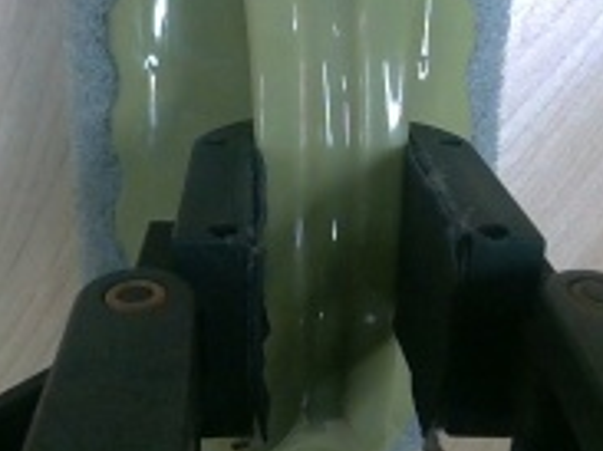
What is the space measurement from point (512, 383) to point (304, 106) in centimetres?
4.2

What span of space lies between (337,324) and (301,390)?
0.035 ft

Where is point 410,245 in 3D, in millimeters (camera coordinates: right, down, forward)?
(14, 2, 95)

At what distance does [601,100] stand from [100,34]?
12.5 cm

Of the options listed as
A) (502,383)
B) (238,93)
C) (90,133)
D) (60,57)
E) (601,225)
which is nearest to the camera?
(502,383)

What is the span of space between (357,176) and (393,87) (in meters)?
0.01

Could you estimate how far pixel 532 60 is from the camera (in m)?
0.18

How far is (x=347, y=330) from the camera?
102 mm

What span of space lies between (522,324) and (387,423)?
0.115ft

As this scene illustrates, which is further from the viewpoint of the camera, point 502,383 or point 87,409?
point 502,383

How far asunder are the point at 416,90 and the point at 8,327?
12.8 centimetres

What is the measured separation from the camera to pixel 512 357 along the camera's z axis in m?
0.08

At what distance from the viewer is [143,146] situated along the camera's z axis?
119mm

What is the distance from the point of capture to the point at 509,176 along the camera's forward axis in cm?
18.4

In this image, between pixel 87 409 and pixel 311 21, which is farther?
pixel 311 21

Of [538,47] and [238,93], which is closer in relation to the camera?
[238,93]

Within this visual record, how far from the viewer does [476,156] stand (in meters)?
0.10

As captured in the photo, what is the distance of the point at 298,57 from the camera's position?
0.09m

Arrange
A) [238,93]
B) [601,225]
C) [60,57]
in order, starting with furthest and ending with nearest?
[601,225], [60,57], [238,93]

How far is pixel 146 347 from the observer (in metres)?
0.07

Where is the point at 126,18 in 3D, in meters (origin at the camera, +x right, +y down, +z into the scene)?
(-0.028, -0.033, 0.111)

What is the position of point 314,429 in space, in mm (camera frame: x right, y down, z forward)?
(2, 29, 105)

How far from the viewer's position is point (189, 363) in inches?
2.54
